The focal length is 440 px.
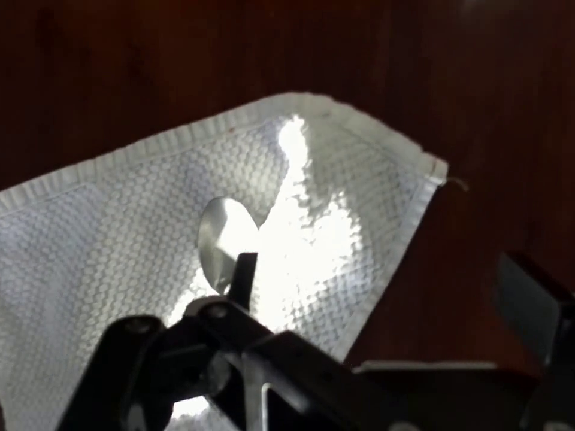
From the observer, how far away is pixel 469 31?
204 mm

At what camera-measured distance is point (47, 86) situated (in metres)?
0.231

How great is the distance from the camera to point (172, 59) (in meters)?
0.222

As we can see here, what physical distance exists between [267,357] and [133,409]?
2.7cm

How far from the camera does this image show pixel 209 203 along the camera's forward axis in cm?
22.3

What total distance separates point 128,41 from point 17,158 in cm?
8.7

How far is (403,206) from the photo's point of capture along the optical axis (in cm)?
21.1

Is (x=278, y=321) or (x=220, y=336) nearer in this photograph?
(x=220, y=336)

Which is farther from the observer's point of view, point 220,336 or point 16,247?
point 16,247

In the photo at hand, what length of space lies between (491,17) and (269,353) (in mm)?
191

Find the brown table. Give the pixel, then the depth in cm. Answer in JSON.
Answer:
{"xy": [538, 120], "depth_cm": 20.4}

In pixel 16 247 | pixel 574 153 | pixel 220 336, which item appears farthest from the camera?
pixel 16 247

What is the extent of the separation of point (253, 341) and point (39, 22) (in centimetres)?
21.5

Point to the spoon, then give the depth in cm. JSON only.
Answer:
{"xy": [215, 237], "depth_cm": 22.4}

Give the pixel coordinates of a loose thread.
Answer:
(458,183)

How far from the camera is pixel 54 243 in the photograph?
0.235 m

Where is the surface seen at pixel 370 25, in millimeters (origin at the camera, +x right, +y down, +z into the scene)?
(39, -90, 209)

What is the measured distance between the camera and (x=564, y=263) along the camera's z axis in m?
0.210

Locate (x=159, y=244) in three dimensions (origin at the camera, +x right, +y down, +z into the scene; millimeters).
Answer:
(-66, 15, 228)

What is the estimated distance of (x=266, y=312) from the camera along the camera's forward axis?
0.741 ft

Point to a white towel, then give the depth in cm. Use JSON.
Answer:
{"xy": [144, 228], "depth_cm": 22.8}
